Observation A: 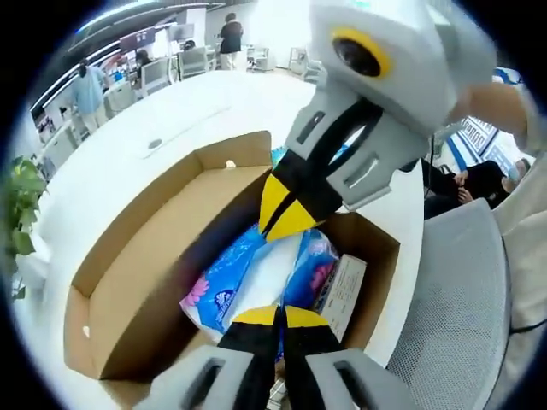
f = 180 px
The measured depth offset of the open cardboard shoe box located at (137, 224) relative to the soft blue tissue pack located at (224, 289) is 0.07 m.
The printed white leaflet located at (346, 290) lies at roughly 0.15 m from the camera.
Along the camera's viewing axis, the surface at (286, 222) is 0.12 m out.
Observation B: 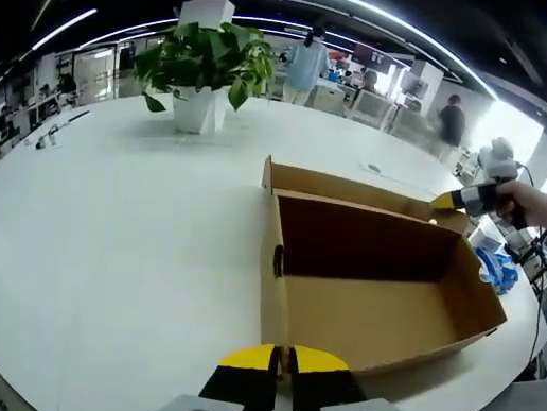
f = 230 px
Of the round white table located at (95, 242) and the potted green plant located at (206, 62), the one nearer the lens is the round white table.
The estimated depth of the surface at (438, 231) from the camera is 0.24 m.
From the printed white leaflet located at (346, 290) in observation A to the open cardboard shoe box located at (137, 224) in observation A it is 0.27 m.
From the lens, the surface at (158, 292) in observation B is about 0.20 m away.
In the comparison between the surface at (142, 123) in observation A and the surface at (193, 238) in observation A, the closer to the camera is the surface at (193, 238) in observation A.
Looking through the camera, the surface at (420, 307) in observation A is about 0.21 m away.
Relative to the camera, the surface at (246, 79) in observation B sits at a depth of 0.46 m.
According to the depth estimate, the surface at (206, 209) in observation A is 0.15 m from the camera.
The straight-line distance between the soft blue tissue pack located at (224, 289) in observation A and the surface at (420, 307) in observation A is 0.30 m.
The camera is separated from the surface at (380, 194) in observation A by 0.09 m.
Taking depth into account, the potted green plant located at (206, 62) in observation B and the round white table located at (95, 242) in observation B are 0.38 m apart.
